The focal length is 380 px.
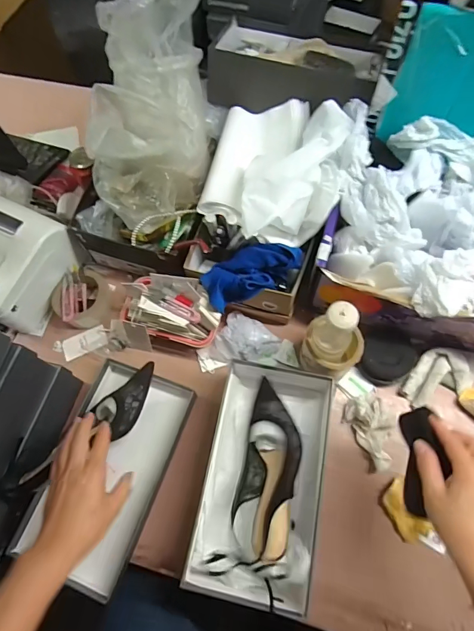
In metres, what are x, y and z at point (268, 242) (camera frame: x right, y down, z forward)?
(0.050, -0.116, 0.600)

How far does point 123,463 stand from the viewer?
0.553 metres

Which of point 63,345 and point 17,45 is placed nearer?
point 63,345

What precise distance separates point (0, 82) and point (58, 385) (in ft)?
2.270

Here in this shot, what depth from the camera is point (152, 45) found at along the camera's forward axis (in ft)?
1.750

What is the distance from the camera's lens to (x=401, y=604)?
20.17 inches

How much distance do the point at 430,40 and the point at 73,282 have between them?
670 mm

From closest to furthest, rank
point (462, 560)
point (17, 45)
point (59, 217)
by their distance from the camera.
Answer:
1. point (462, 560)
2. point (59, 217)
3. point (17, 45)

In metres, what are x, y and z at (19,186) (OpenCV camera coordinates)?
(-0.436, -0.258, 0.757)

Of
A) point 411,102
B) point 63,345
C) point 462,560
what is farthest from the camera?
point 63,345

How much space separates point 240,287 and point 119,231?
28.1cm

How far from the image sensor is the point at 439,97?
561 mm

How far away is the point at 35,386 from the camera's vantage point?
1.747 ft

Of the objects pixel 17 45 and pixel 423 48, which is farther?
pixel 17 45

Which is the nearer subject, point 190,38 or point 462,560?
point 462,560

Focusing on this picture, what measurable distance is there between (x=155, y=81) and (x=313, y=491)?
645mm

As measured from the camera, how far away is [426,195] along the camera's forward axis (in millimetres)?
590

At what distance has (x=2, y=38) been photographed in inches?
62.35

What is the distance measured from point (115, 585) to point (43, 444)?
219 mm

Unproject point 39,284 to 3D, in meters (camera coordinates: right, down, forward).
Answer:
(-0.342, -0.054, 0.655)

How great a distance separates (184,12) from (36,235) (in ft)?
1.340

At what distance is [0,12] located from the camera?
5.680 ft

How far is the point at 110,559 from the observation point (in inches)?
20.63
